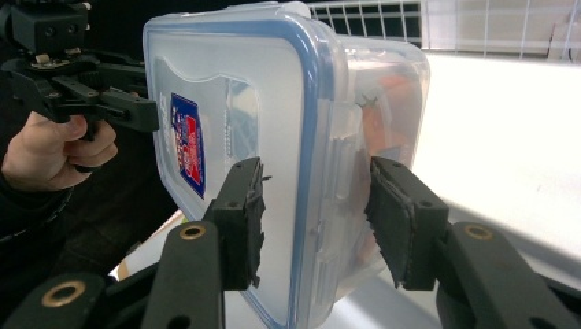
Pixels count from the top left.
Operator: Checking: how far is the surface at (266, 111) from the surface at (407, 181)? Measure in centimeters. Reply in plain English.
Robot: Straight-line distance, the surface at (266, 111) to the surface at (407, 181): 5.5 centimeters.
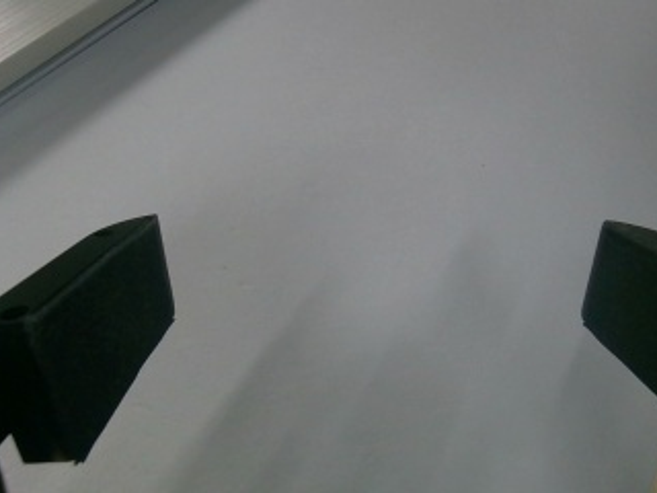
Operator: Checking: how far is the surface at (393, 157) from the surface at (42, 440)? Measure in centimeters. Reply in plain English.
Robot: Straight-line distance, the surface at (393, 157) to the surface at (42, 440): 13.6 centimeters.
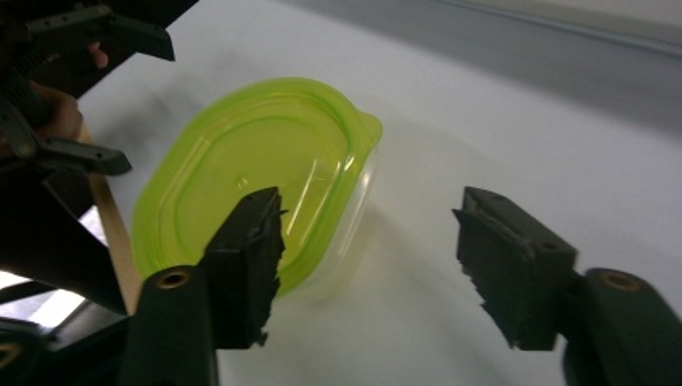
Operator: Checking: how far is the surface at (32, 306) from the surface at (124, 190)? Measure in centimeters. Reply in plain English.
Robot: Straight-line distance, the surface at (32, 306) to the surface at (124, 190): 124.7 centimeters.
